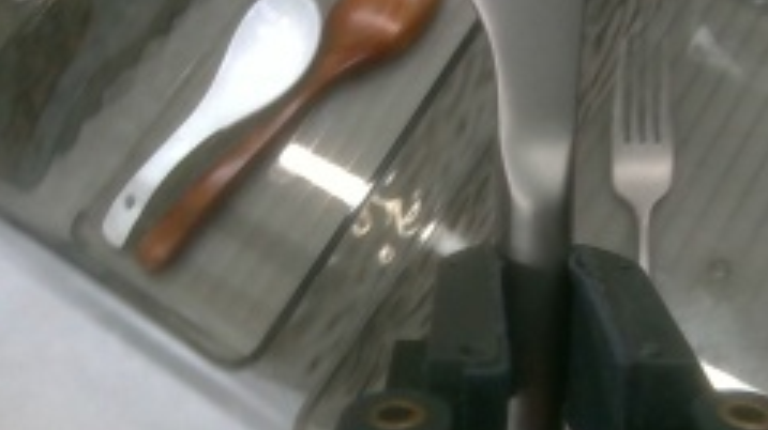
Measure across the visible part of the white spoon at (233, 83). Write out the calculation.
Actual span ≈ 12.2 cm
Edges: (111, 206), (313, 4)
Span in pixels = √((313 − 111)² + (206 − 4)²) = 286 px
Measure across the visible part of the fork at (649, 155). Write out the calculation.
Actual span ≈ 2.4 cm
Edges: (612, 155), (673, 155)
Span in pixels = 673 − 612 = 61 px
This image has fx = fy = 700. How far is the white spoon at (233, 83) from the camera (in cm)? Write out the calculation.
Distance = focal length × actual span ÷ span in pixels = 700 × 12.2 ÷ 286 = 29.9 cm
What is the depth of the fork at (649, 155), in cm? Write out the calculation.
Distance = focal length × actual span ÷ span in pixels = 700 × 2.4 ÷ 61 = 27.5 cm
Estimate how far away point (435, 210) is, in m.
0.214
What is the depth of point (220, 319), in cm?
28.4
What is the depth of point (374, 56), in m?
0.306
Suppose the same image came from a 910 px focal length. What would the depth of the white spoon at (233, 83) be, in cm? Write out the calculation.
Distance = focal length × actual span ÷ span in pixels = 910 × 12.2 ÷ 286 = 38.8 cm
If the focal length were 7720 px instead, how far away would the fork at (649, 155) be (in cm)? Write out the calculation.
Distance = focal length × actual span ÷ span in pixels = 7720 × 2.4 ÷ 61 = 303.7 cm
